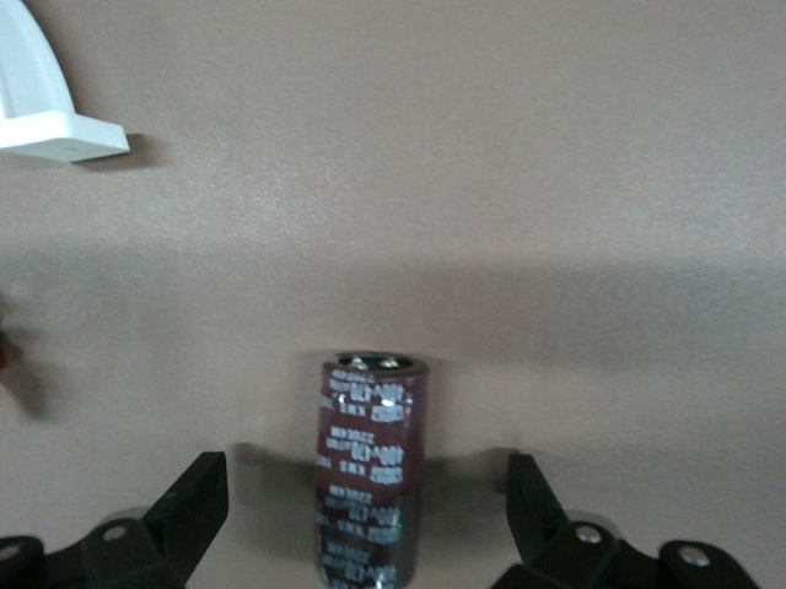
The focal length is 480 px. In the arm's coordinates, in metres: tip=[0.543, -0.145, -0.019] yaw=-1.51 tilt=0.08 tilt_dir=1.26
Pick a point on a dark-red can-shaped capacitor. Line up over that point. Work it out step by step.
Dark-red can-shaped capacitor: pixel (369, 455)
Going straight down, the gripper lands at: (366, 479)
Error right in the picture ≈ 0.007 m
Error up in the picture ≈ 0.025 m
Picture right, in the arm's axes = (cos(yaw), sin(yaw)) = (cos(-1.51), sin(-1.51)) = (0.061, -0.998)
Picture up, in the arm's axes = (-sin(yaw), cos(yaw)) = (0.998, 0.061)
Move = error right × picture right + error up × picture up = 0.007 × (0.061, -0.998) + 0.025 × (0.998, 0.061) = (0.025, -0.005) m
New position = tip + move = (0.543, -0.145) + (0.025, -0.005) = (0.568, -0.150) m
Length of the move = √(0.025² + (-0.005)²) = 0.025 m
Lined up before moving (within 0.02 m)? 0.025 ≥ 0.02, so no
